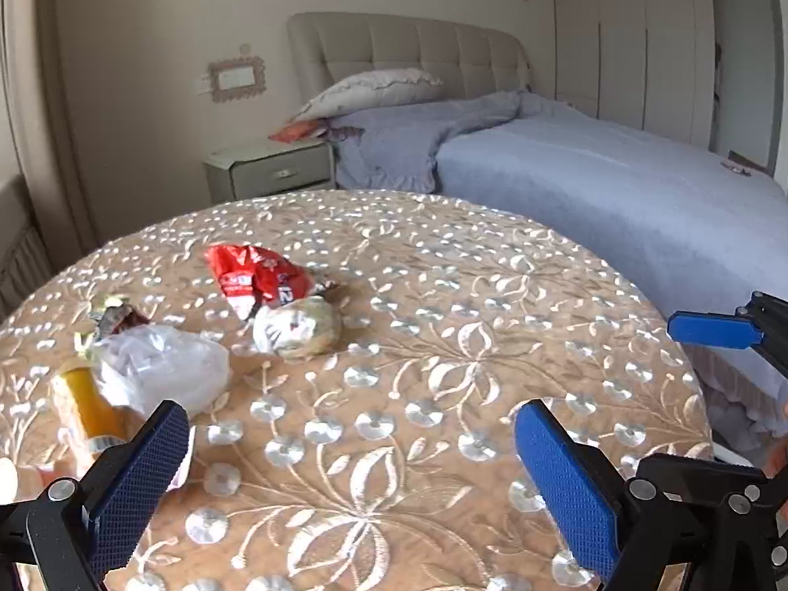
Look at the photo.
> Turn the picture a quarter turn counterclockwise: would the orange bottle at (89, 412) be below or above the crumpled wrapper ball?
below
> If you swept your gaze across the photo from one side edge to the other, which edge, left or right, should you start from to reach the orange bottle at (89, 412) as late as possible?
right
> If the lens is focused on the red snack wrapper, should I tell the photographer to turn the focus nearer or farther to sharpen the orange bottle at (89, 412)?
nearer
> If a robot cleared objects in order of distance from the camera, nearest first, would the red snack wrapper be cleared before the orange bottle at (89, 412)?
no
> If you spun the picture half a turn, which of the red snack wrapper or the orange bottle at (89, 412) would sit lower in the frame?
the red snack wrapper
